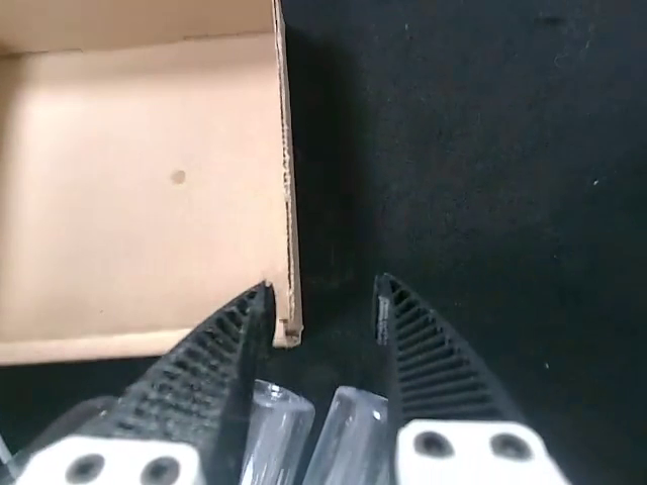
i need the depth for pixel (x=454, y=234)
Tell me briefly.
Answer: Depth: 18.9 cm.
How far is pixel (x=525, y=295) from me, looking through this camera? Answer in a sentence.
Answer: It's roughly 18.0 cm from the lens.
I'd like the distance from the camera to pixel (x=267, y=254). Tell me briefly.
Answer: 19.2 cm from the camera.
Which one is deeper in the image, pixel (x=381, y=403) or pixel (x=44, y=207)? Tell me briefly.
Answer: Pixel (x=44, y=207).
